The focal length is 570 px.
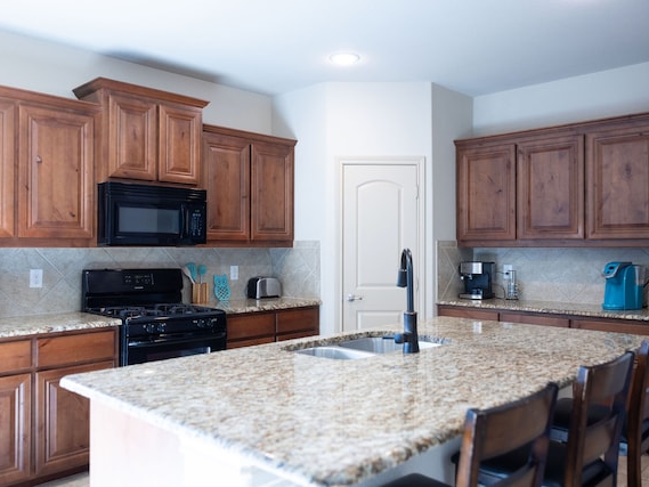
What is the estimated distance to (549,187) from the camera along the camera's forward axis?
417cm

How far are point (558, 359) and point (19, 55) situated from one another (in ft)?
11.0

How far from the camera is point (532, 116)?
15.1ft

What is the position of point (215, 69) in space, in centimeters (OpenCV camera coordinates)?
(-80, -127, 411)

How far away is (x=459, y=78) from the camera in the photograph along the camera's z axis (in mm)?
4347

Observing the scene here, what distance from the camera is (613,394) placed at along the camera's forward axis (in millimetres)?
1700

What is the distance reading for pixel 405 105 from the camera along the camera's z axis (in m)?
4.43

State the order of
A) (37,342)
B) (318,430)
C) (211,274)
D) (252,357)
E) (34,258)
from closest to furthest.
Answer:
(318,430)
(252,357)
(37,342)
(34,258)
(211,274)

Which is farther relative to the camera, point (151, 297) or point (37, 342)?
point (151, 297)

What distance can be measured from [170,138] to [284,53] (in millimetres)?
948

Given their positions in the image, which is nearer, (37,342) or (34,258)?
(37,342)

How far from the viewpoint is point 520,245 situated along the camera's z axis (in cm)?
434

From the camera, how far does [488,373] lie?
1.81 metres

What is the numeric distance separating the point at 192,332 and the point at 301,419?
2.29 metres

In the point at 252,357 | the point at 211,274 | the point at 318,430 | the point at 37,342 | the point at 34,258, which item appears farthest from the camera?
the point at 211,274

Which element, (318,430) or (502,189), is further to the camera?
(502,189)

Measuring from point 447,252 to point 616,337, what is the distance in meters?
2.03

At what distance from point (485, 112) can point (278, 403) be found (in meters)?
4.02

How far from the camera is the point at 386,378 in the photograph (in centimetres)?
174

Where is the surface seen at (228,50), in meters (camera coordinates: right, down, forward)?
(-0.63, -1.27, 3.72)

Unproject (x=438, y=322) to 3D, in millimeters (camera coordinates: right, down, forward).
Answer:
(605, 418, 3021)

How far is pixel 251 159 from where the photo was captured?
170 inches

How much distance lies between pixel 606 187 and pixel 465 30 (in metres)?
1.49
